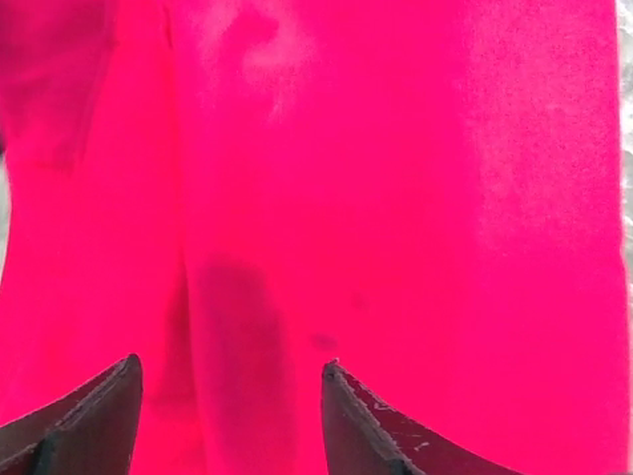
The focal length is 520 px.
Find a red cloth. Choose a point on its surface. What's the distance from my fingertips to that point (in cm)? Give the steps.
Where the fingertips would meet: pixel (229, 375), depth ≈ 14.9 cm
Red cloth: pixel (269, 184), depth ≈ 20.1 cm
Forward = object depth - fingertip depth = 20.1 - 14.9 = 5.2 cm
Right of the fingertips ≈ 1.3 cm
Down from the fingertips ≈ -6.8 cm
Distance = sqrt(forward^2 + right^2 + down^2) = sqrt(5.2^2 + 1.3^2 + (-6.8)^2) = 8.7 cm
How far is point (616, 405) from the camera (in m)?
0.193
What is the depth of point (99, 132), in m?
0.211
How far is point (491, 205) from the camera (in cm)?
19.8
